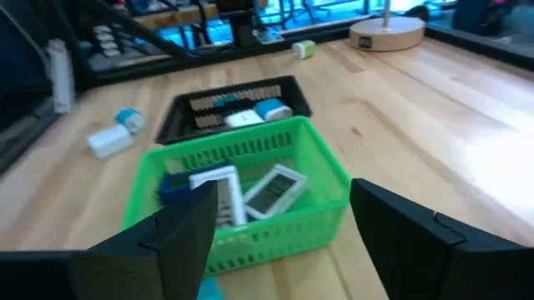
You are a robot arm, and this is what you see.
> How far away is the green basket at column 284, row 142 from the hand's fingertips?
[A] 21.2 cm
[B] 10.6 cm
[C] 7.5 cm
[D] 15.0 cm
D
